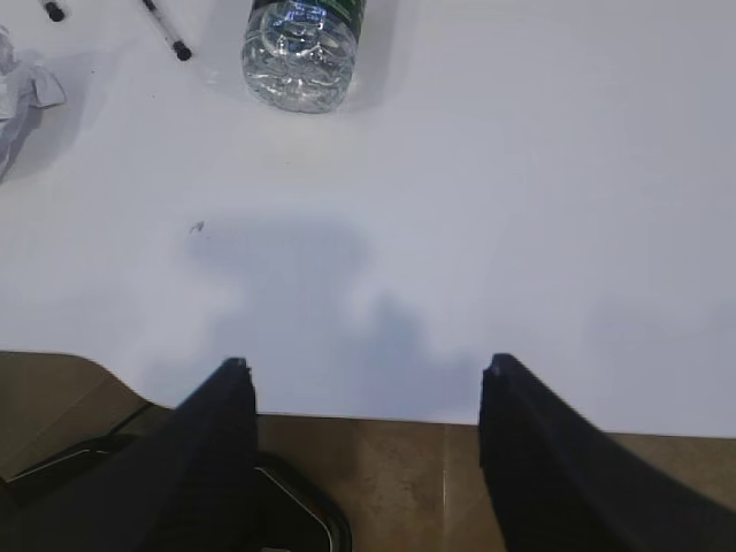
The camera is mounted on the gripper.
> The spot at pixel (366, 488) closer than the spot at pixel (596, 346)?
No
> What's the camera depth reading for the spot at pixel (33, 87)?
Approx. 0.322 m
> Next, the distance between the spot at pixel (596, 346) and the spot at pixel (33, 87).
Approx. 0.340 m
